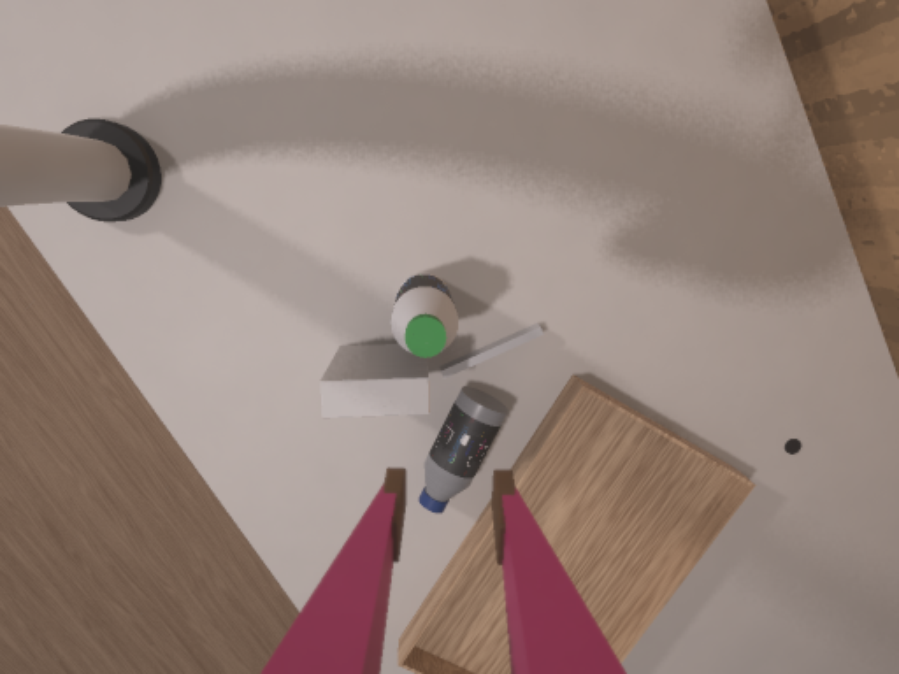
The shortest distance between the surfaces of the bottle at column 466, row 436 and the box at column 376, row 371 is 1.4 in.
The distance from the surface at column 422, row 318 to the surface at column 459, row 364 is 6.8 in.
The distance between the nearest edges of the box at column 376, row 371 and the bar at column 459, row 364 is 0.5 in.
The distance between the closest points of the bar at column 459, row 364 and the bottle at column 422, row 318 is 1.7 in.
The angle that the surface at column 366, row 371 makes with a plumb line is 1 deg.
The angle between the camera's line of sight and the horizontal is 76 deg.
